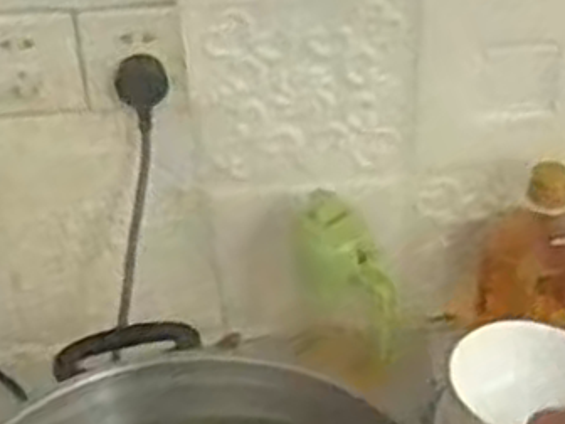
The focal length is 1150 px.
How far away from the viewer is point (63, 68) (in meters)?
0.89

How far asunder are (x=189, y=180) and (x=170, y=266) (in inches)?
3.69

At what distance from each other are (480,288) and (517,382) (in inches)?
7.26

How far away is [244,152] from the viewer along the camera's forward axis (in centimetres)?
95.9

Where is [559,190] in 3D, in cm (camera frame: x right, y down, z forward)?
(23.0, -1.7, 95.1)

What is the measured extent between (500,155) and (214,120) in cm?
25.2

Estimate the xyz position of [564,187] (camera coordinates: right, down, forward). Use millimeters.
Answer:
(235, -20, 950)

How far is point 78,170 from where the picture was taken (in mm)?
957

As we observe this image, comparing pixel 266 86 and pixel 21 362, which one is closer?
pixel 266 86

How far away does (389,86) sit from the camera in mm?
934

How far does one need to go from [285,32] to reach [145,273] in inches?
10.24

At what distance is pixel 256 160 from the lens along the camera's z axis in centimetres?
96.8

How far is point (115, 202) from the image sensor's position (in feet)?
3.23

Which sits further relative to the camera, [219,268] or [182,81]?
[219,268]

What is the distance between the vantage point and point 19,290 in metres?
1.04

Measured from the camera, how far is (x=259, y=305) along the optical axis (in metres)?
1.08

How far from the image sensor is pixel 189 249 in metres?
1.01

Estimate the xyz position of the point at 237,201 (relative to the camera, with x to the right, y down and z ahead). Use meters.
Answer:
(-0.038, -0.009, 0.990)

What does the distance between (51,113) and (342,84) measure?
234mm

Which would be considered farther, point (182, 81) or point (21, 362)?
point (21, 362)

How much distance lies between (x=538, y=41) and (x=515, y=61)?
0.03 meters
